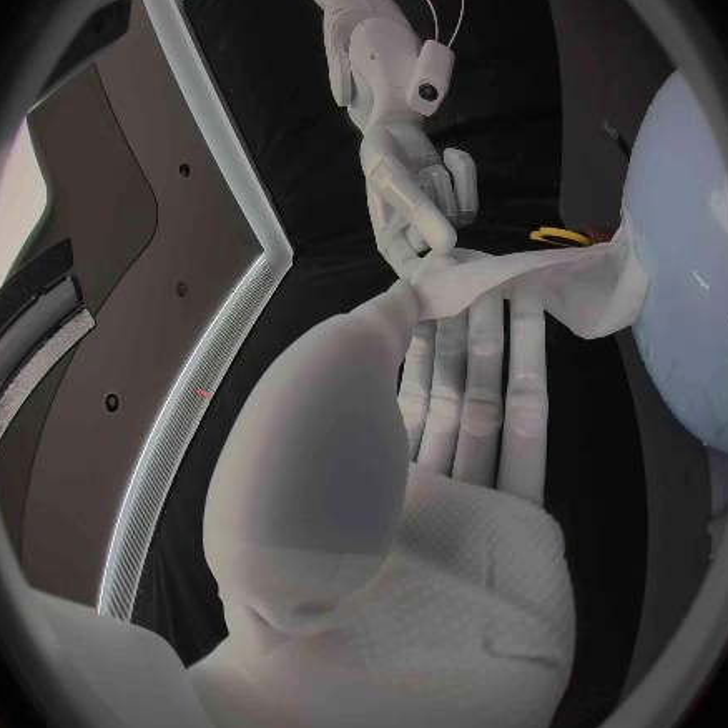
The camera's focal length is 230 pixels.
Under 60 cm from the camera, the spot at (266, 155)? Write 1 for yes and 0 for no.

0

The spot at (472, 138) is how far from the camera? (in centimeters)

75.7 cm

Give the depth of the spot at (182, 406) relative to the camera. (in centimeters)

103.9 cm

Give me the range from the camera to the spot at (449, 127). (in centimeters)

76.8 cm

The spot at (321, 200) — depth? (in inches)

49.4 in

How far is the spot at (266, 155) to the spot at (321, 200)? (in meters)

0.463 m

